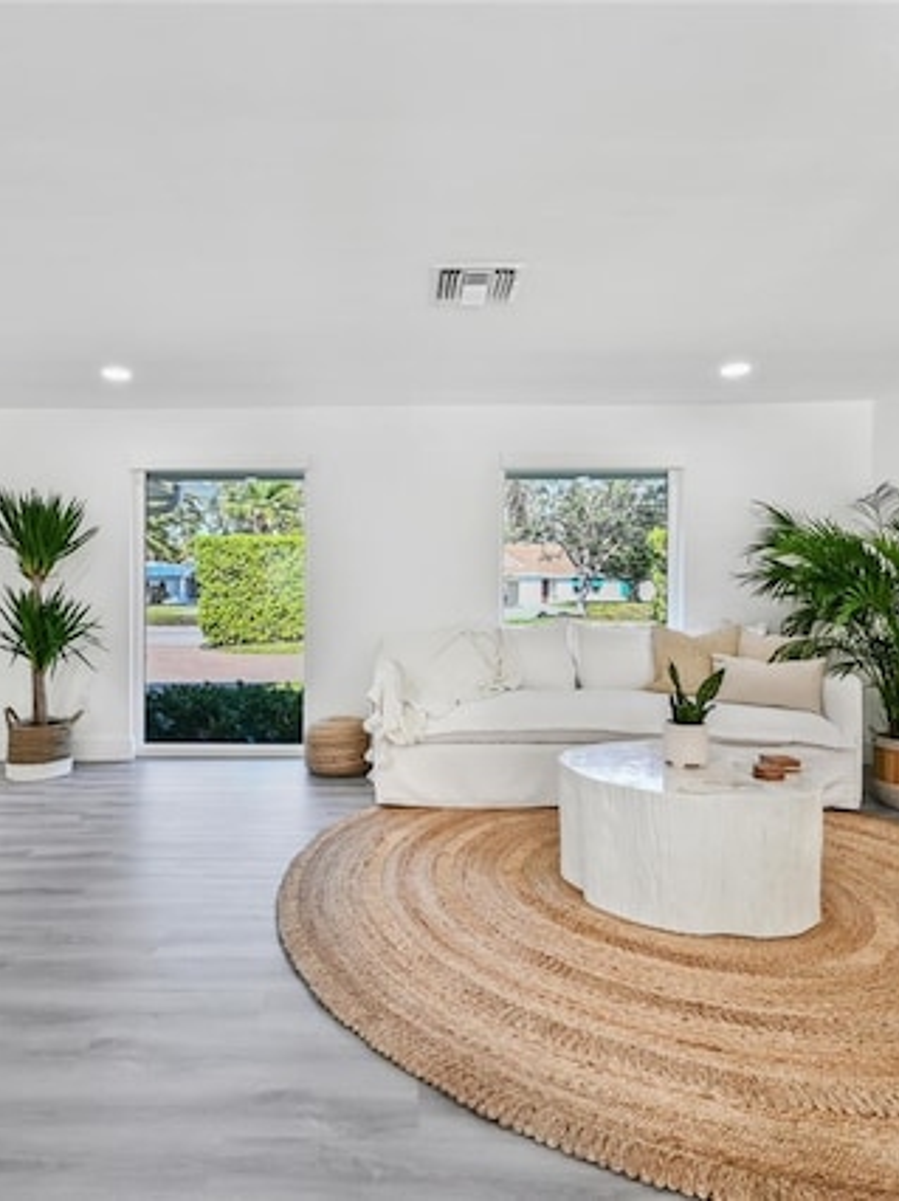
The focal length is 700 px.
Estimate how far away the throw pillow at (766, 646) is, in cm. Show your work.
Endpoints: (740, 632), (791, 640)
True span ≈ 31.0 cm
Span in pixels = sqrt((791 - 740)^2 + (640 - 632)^2) = 52 px
Distance from the camera = focal length * true span / span in pixels = 700 * 31.0 / 52 = 417.3 cm
